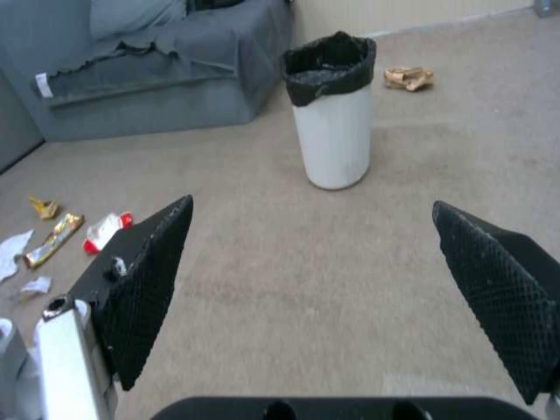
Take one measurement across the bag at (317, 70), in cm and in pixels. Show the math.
Physical size: about 22.4 cm
Endpoints: (286, 81), (375, 51)
Size in the image = sqrt((375 - 286)^2 + (81 - 51)^2) = 94 px
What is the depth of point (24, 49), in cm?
151.2
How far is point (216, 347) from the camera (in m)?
0.599
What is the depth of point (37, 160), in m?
1.596
